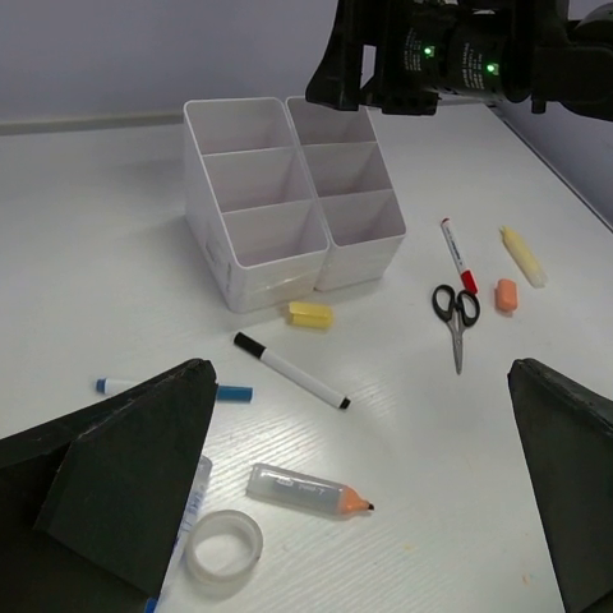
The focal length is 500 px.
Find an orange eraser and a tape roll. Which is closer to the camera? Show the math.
Orange eraser: pixel (506, 287), depth: about 61.1 cm
Tape roll: pixel (227, 524), depth: about 36.6 cm
Comparison: 36.6 < 61.1
Closer to the camera: tape roll
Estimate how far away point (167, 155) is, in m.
0.580
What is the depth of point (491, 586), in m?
0.404
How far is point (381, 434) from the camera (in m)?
0.454
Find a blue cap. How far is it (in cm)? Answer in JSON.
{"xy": [227, 392], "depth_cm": 42.6}
